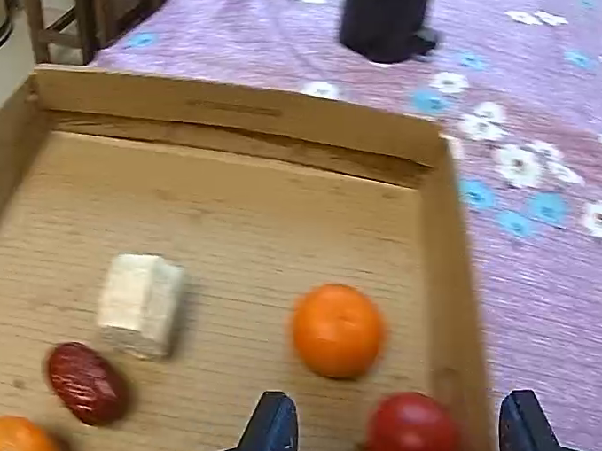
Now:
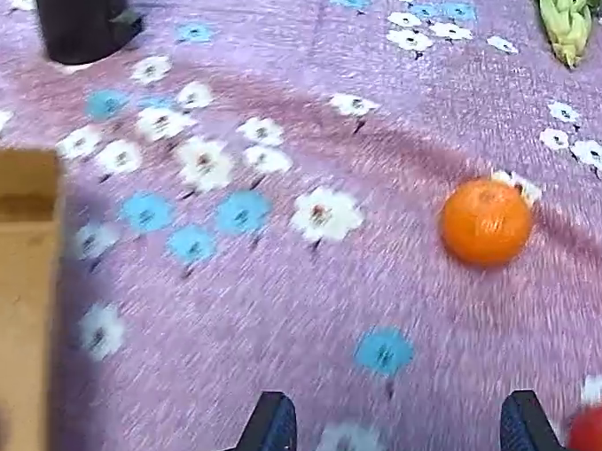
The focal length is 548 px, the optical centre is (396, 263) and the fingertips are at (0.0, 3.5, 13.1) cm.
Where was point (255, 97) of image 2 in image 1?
[542, 124]
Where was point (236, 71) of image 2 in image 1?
[520, 100]
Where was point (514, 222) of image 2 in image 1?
out of view
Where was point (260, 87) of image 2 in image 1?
[545, 117]
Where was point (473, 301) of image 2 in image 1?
out of view
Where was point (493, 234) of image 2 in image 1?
out of view
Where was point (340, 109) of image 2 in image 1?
out of view
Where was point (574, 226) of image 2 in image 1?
out of view
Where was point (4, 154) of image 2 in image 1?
[396, 118]
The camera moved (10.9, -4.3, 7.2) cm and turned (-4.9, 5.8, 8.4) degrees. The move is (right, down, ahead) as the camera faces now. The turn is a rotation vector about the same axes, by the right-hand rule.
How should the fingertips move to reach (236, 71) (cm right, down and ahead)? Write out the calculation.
Match in image 1: (520, 100)
Lens distortion: too large to triangulate
Depth by eye ~ 25.0 cm
Right of the camera ~ -7.9 cm
Down from the camera ~ -9.5 cm
Offset = (right, down, depth) - fingertips = (-7.9, -9.5, 25.0) - (0.0, 3.5, 13.1) = (-7.9, -13.0, 11.9) cm
Would the fingertips close on that exact spot? no
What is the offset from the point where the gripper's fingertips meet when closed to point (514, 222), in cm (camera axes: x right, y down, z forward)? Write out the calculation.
Match in image 1: out of view, so can't triangulate
Depth by eye ~ 21.2 cm
Right of the camera = (x - centre x) * depth / focal length = (514 - 396) * 21.2 / 548 = 4.6 cm
Down from the camera = (y - centre y) * depth / focal length = (222 - 263) * 21.2 / 548 = -1.6 cm
Offset = (right, down, depth) - fingertips = (4.6, -1.6, 21.2) - (0.0, 3.5, 13.1) = (4.6, -5.1, 8.1) cm
Would the fingertips close on that exact spot? no
